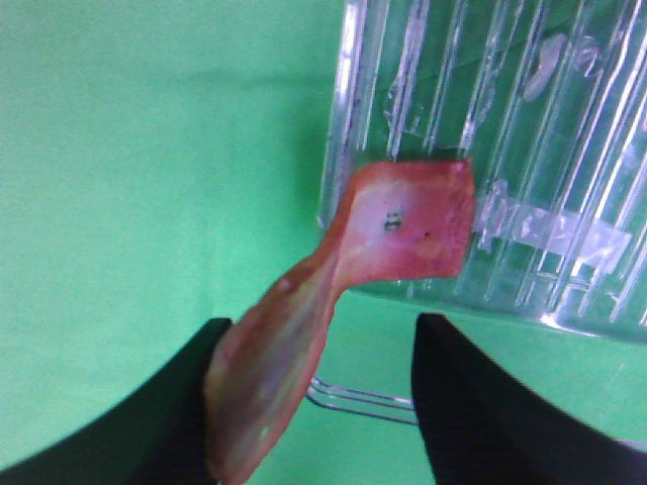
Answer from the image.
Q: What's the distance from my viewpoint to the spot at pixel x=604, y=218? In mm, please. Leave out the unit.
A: 164
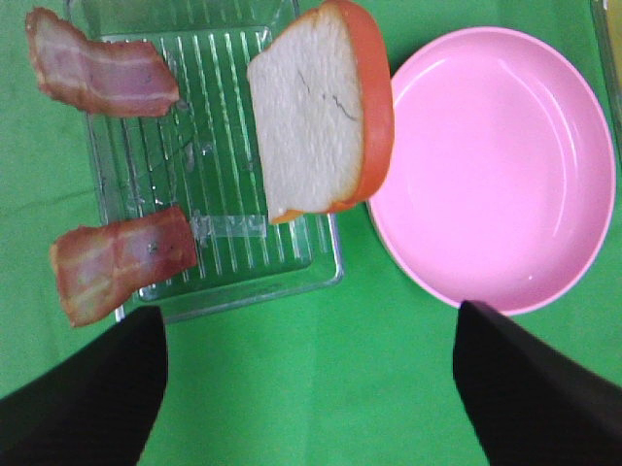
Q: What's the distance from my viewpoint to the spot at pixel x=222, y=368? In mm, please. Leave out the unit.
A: 324
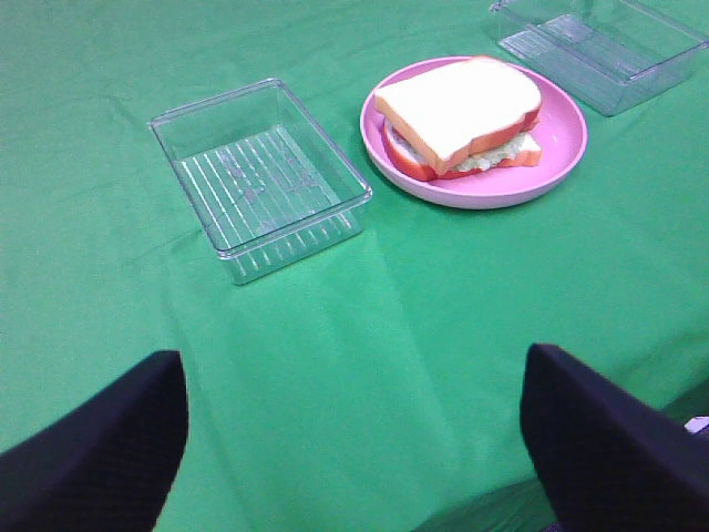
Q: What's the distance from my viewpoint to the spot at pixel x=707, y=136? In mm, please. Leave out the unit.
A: 544
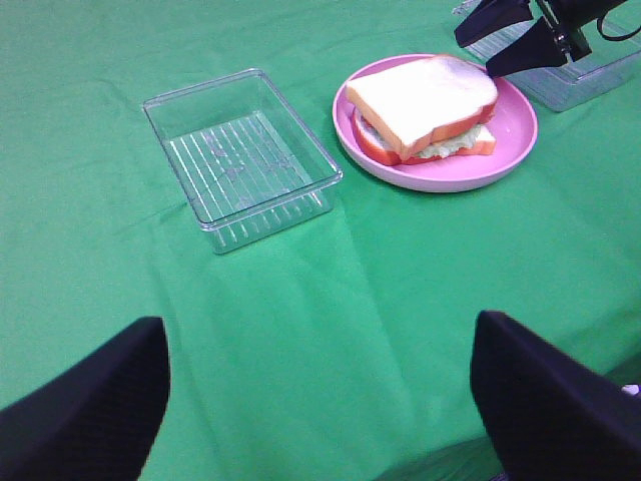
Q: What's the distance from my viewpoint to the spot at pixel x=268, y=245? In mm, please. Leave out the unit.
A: 445
